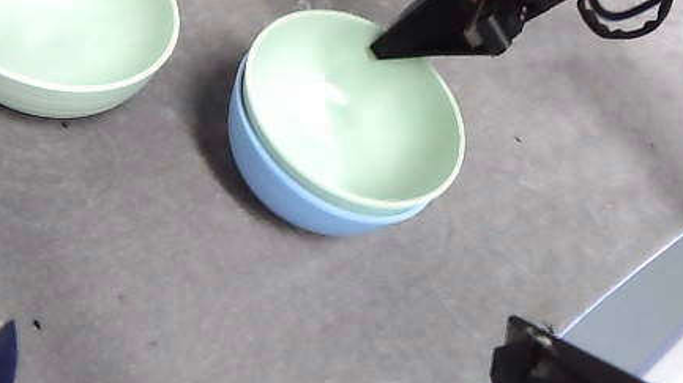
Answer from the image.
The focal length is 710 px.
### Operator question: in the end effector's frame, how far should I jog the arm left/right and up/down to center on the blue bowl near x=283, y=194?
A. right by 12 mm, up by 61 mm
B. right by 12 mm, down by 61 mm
B.

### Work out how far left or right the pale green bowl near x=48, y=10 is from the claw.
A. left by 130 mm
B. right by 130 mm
A.

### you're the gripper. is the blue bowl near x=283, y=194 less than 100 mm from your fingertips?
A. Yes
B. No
B.

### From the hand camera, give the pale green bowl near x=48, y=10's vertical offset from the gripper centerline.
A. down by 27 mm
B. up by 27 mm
B.

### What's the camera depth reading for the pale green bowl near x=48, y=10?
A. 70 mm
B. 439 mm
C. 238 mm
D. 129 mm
B.

